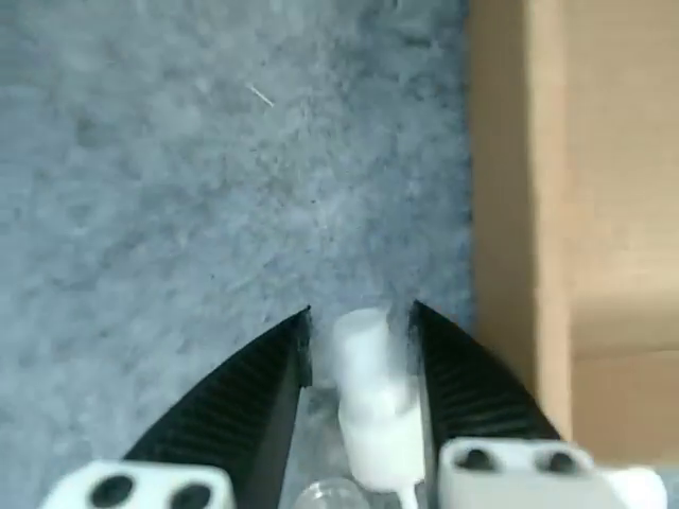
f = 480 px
<question>I want to know how far the point at 368,152 is from the camera. (Unit: cm)</question>
<answer>10.9 cm</answer>
<question>Need depth of the point at 185,280 from the camera. (Unit: cm)</question>
<answer>11.9 cm</answer>
<question>Tell me how far into the scene the point at 645,157 sits, measured from the camera. (Unit: cm)</question>
<answer>10.5 cm</answer>
<question>Give the depth of the point at 412,55 relative to the camera. (Unit: cm)</question>
<answer>10.3 cm</answer>
